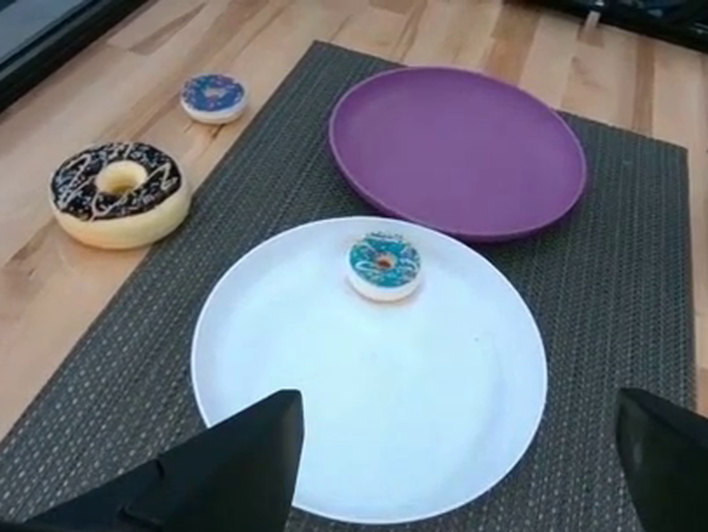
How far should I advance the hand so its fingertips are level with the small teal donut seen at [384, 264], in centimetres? 24.9
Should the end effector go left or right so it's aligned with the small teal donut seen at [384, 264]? left
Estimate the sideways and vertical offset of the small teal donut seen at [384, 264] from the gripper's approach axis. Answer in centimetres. left: 2.8; down: 3.3
